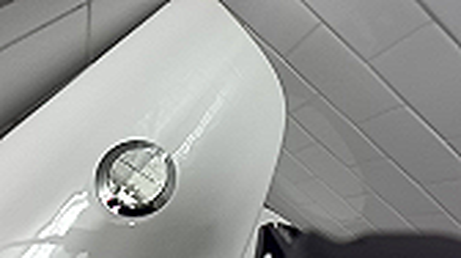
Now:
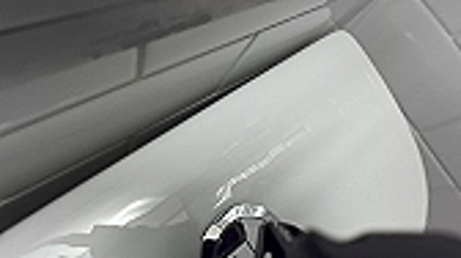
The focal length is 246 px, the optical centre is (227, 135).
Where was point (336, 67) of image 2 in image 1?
[190, 19]
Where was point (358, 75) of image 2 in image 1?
[212, 22]
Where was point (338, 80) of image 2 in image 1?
[194, 30]
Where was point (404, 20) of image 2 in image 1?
out of view
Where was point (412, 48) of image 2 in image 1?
out of view
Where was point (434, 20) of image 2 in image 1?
out of view
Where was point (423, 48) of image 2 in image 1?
out of view
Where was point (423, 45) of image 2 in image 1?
out of view
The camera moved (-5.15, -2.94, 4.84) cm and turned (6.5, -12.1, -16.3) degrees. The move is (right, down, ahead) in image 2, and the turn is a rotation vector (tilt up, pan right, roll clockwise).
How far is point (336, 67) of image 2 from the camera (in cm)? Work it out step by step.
Same point in image 1: (190, 19)
Lens distortion: small
With the camera's turn undone = (190, 19) rotated by (-6.5, 12.1, 16.3) degrees = (271, 53)
Parallax in x = 271 - 336 = -65 px
Pixels from centre = 271 - 227 = 44 px
Depth = (focal length * move right - pixels from centre * move ahead) / parallax = (246 * (-5.15) - 44 * 4.84) / (-65) = (-1266.9 - 212.96) / (-65) = -1479.86 / (-65) = 22.8 cm
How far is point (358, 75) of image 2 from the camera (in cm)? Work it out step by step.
Same point in image 1: (212, 22)
Lens distortion: small
With the camera's turn undone = (212, 22) rotated by (-6.5, 12.1, 16.3) degrees = (291, 60)
Parallax in x = 291 - 358 = -67 px
Pixels from centre = 291 - 227 = 64 px
Depth = (focal length * move right - pixels from centre * move ahead) / parallax = (246 * (-5.15) - 64 * 4.84) / (-67) = (-1266.9 - 309.76) / (-67) = -1576.66 / (-67) = 23.5 cm
